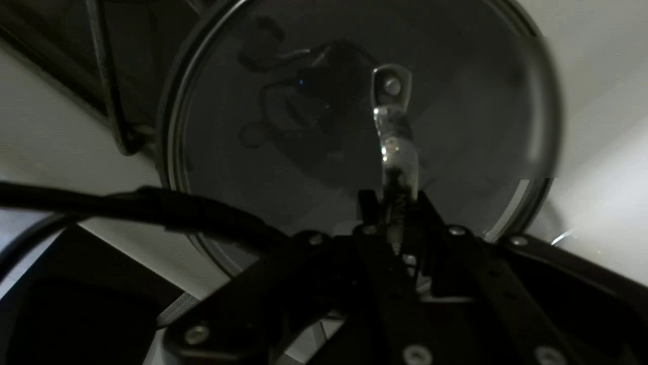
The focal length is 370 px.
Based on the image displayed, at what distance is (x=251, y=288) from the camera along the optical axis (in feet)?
0.331

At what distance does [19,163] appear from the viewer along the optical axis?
0.252 metres

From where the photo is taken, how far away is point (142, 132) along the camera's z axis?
0.894 feet

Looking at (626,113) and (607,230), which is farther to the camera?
(607,230)

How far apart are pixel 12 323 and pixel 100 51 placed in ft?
1.721

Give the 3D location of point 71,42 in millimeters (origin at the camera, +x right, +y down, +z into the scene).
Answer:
(-166, -92, 242)

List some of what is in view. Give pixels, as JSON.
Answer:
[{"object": "lid", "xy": [314, 173]}]

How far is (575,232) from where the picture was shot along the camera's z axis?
0.368 m

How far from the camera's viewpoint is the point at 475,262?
10.5 cm

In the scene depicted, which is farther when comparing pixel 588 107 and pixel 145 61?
pixel 588 107

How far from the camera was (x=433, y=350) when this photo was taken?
0.072 meters

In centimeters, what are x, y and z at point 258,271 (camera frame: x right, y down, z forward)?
(-2.0, 2.5, 10.8)

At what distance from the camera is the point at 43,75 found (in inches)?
9.38

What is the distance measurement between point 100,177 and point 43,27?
0.332ft

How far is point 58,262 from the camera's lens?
504mm

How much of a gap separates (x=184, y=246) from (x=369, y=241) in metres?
0.229
